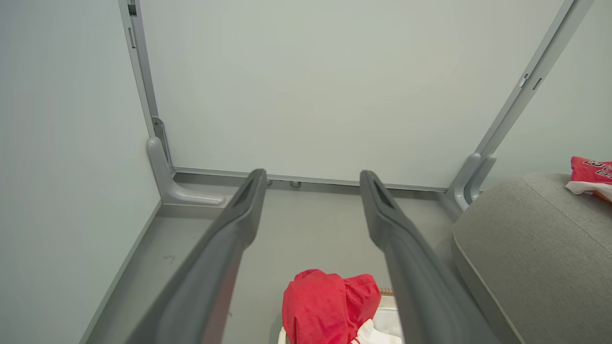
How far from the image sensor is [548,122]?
0.707 meters

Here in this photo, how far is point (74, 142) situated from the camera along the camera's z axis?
298mm

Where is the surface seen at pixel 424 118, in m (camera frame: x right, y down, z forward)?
(0.342, -0.131, 0.666)

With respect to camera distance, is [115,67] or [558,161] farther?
[558,161]

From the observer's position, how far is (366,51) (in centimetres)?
54.8

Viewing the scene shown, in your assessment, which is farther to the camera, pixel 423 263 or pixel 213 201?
pixel 213 201

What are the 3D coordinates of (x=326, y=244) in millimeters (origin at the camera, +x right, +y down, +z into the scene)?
(57, 230, 654)

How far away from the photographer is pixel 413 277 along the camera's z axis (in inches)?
2.42

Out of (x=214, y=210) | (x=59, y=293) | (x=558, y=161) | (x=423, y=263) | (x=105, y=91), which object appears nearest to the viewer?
(x=423, y=263)

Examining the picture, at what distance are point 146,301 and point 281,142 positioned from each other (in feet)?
1.586

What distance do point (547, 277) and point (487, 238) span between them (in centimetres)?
12.5

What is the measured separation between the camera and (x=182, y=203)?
0.587 metres

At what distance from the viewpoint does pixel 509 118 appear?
0.693 metres

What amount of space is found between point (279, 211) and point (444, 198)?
0.665 meters

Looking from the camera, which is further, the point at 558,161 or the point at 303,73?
the point at 558,161

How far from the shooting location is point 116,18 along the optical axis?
349mm

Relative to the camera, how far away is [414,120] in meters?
0.667

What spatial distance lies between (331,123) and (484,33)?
1.412 ft

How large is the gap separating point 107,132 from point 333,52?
1.559ft

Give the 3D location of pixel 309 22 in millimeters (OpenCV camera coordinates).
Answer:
(6, -309, 501)

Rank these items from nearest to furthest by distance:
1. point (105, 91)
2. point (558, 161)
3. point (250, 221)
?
1. point (250, 221)
2. point (105, 91)
3. point (558, 161)

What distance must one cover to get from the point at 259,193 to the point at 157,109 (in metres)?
0.626

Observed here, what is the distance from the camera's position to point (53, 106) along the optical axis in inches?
10.26
